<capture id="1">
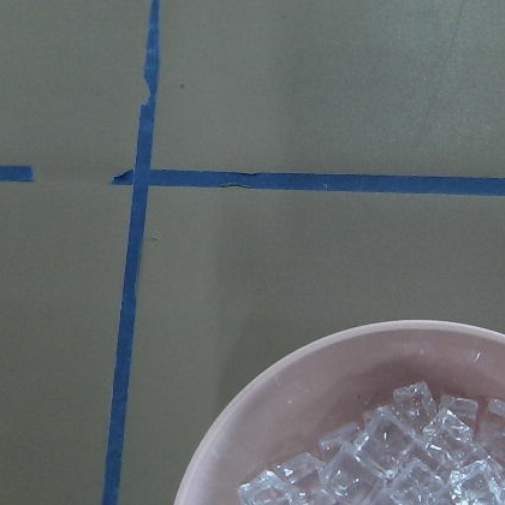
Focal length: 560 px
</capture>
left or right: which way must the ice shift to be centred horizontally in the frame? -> left
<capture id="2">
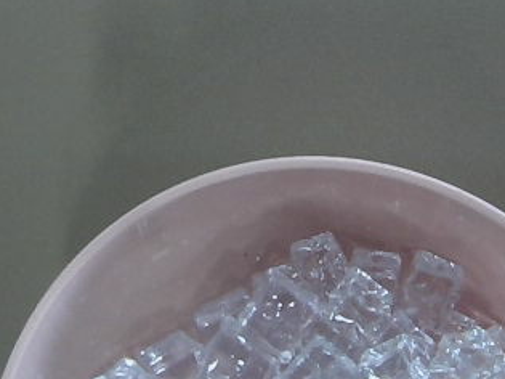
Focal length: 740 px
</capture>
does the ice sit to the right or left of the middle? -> right
